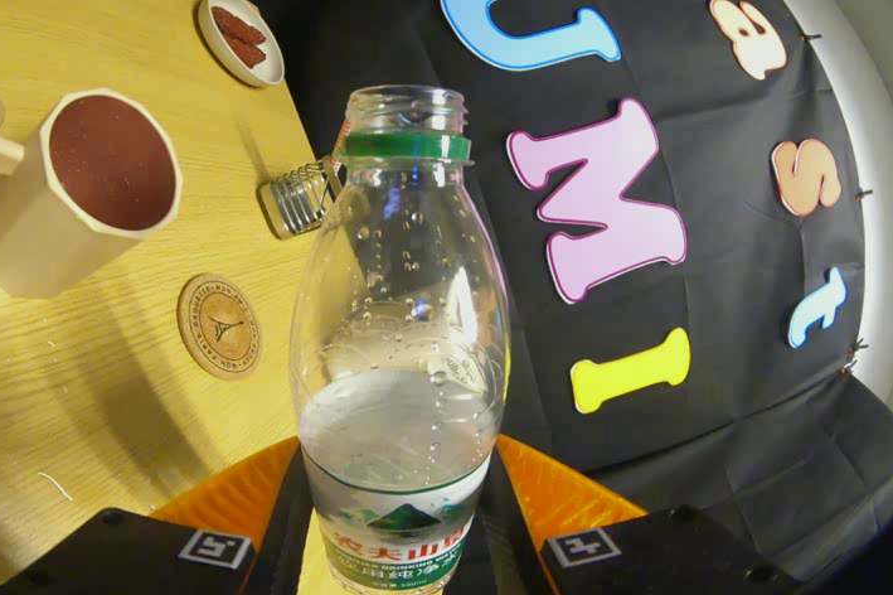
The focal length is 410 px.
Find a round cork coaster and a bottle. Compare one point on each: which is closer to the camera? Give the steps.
Round cork coaster: at (219, 329), depth ≈ 30.2 cm
Bottle: at (398, 332), depth ≈ 9.1 cm
Comparison: 9.1 < 30.2
Closer: bottle
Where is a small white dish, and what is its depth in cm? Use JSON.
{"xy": [236, 1], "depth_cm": 58.5}
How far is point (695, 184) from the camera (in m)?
0.603
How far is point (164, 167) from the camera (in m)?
0.179
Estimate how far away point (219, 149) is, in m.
0.441
